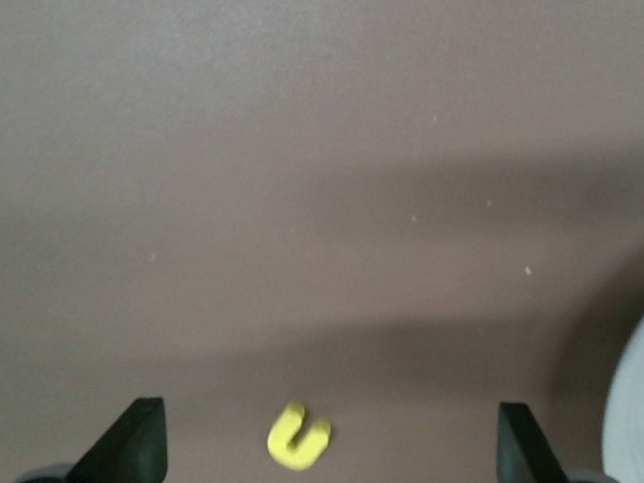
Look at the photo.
<question>Give the depth of pixel 328,395 relative to the camera.
A) 1425 millimetres B) 456 millimetres C) 806 millimetres D) 258 millimetres</question>
<answer>D)</answer>
<question>how far pixel 49,182 from pixel 191,289
A) 139 millimetres B) 41 millimetres C) 75 millimetres D) 256 millimetres</question>
<answer>C)</answer>
<question>Checking: how far is pixel 521,477 from my camera right now?
A) 1133 millimetres B) 540 millimetres C) 257 millimetres D) 122 millimetres</question>
<answer>D)</answer>
<question>How far does pixel 521,477 sit from pixel 313,101?
A) 361 millimetres B) 157 millimetres C) 103 millimetres D) 238 millimetres</question>
<answer>B)</answer>
<question>Is the distance from the camera to pixel 417,382 smaller than the distance from the camera to pixel 438,59?
A) No B) Yes</question>
<answer>A)</answer>
